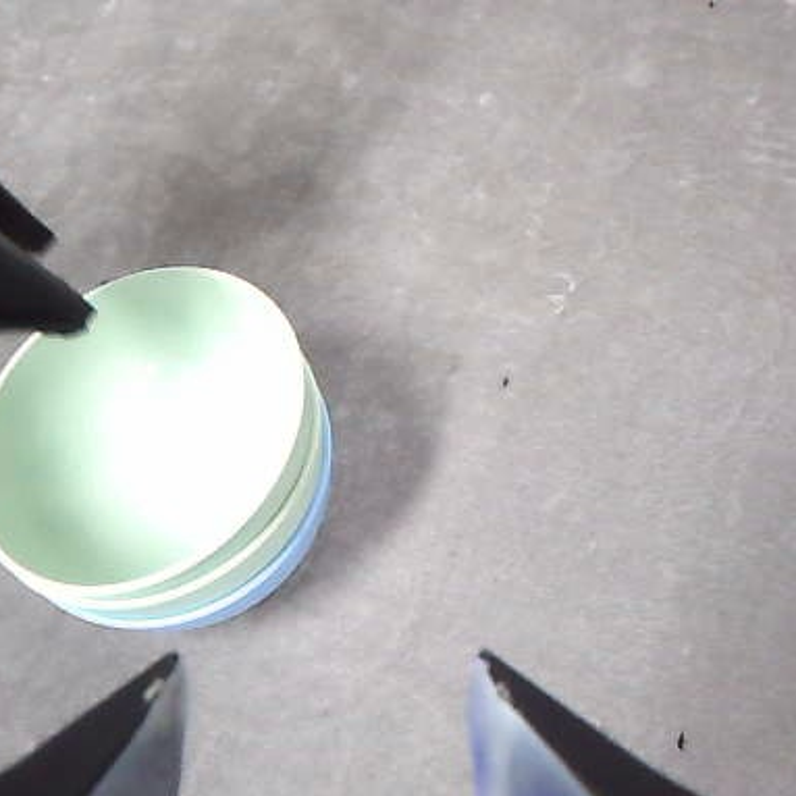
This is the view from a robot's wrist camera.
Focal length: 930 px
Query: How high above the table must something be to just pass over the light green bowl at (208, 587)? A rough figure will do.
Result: Its top is 7 cm up.
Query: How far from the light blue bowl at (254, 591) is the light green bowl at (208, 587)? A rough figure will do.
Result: Somewhere around 3 cm.
